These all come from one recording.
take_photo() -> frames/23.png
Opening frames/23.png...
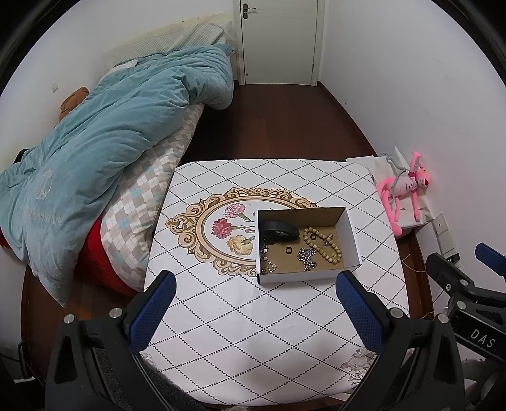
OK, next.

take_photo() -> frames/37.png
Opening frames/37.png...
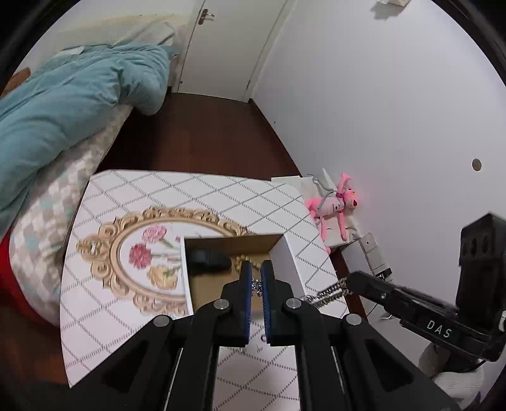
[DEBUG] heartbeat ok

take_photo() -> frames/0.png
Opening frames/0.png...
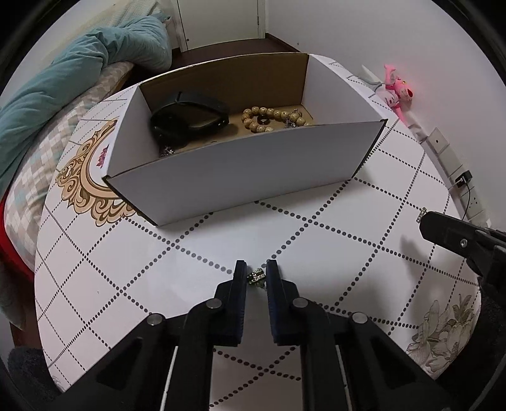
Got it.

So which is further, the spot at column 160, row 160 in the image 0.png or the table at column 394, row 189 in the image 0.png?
table at column 394, row 189 in the image 0.png
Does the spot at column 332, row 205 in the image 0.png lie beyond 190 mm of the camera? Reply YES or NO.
NO.
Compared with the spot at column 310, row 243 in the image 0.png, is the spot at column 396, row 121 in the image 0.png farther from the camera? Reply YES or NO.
YES.
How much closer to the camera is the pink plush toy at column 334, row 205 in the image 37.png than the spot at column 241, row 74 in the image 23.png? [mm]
897
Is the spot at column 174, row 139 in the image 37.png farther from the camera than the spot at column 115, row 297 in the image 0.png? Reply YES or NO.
YES.
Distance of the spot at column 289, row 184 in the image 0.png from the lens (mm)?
138
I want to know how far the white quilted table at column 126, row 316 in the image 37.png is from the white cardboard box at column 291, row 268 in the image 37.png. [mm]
282
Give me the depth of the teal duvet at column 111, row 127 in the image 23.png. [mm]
361
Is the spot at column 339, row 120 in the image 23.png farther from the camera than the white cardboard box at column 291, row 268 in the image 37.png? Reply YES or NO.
YES.
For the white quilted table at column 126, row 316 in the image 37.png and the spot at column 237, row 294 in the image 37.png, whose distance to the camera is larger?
white quilted table at column 126, row 316 in the image 37.png
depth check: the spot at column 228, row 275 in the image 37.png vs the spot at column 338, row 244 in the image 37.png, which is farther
spot at column 338, row 244 in the image 37.png
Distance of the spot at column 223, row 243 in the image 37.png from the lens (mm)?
303
